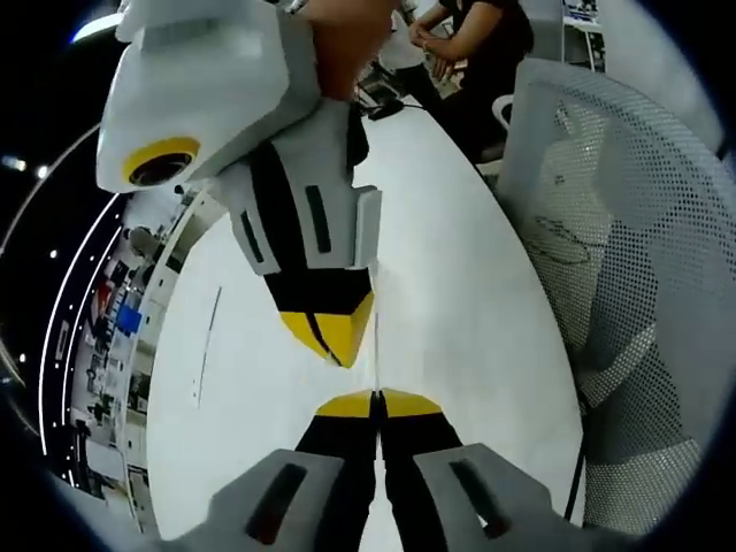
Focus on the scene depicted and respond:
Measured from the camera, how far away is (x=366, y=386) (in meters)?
0.222

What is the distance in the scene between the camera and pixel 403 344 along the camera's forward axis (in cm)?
22.7

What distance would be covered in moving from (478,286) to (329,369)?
0.591 feet

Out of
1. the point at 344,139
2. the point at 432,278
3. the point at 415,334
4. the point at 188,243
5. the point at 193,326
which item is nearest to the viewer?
the point at 344,139

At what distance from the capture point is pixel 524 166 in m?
0.200

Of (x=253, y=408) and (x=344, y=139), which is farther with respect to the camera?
(x=253, y=408)

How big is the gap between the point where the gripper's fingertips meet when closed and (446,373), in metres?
0.100

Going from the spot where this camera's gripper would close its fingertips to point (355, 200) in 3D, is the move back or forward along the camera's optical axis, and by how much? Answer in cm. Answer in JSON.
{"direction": "back", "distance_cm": 3.7}

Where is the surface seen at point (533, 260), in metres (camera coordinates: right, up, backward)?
(0.166, 0.017, -0.215)

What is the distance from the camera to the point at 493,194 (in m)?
0.262

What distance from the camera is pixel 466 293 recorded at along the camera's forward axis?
220mm

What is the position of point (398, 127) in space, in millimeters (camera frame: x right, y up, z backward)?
(57, 343, -481)

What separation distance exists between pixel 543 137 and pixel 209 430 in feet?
2.059

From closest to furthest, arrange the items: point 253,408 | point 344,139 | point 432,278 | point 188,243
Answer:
point 344,139, point 432,278, point 253,408, point 188,243

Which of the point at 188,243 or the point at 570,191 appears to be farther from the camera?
the point at 188,243

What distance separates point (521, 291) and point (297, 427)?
27.7cm

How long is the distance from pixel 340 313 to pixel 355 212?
0.160 feet

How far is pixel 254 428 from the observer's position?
10.17 inches

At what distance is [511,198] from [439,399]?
9.06 inches

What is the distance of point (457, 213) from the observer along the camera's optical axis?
274mm

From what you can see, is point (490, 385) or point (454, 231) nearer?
point (490, 385)

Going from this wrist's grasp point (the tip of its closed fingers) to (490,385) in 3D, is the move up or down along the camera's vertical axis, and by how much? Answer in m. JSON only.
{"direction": "down", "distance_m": 0.039}

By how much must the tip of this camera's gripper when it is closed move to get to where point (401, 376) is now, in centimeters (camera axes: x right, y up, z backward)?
(2.9, -4.2, -8.6)

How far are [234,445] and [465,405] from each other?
1.109 ft

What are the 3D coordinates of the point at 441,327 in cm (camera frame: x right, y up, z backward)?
(6.3, -4.7, -21.7)

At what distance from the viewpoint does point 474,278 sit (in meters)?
0.223

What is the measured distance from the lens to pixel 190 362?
17.52 inches
